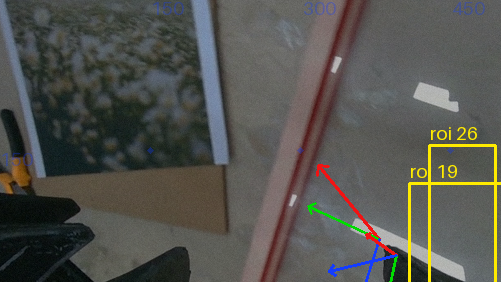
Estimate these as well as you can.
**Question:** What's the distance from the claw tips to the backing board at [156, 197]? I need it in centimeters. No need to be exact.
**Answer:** 23cm

